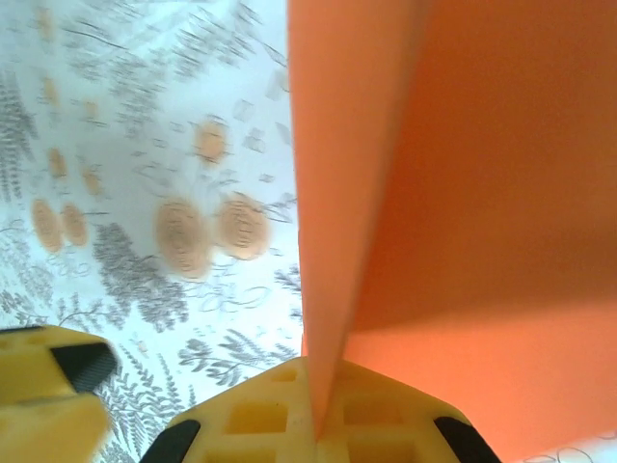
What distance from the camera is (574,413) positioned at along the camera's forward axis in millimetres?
108

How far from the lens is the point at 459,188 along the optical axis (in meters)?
0.111

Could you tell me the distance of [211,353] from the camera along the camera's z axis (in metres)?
0.196

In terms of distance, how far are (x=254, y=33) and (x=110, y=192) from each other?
0.422 feet

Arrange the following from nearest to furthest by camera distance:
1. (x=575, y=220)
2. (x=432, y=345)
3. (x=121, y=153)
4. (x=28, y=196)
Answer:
(x=575, y=220) → (x=432, y=345) → (x=121, y=153) → (x=28, y=196)

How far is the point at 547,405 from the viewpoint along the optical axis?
110mm

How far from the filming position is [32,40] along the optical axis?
0.214 m

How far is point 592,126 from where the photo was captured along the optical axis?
9.1 cm

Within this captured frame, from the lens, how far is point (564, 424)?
11.0 cm

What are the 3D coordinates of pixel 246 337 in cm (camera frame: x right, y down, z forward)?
(-3.1, 5.0, 17.8)

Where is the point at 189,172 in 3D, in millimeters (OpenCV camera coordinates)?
(-55, -27, 171)

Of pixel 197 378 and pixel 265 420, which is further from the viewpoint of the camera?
pixel 197 378

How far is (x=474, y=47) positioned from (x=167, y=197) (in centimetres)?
14.5

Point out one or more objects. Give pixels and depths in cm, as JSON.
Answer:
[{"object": "paper plane", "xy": [463, 194], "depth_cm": 11.1}]

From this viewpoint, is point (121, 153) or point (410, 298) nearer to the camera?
point (410, 298)

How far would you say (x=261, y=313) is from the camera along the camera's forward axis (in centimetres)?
16.8

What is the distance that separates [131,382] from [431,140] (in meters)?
0.249

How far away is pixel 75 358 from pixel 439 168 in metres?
0.160
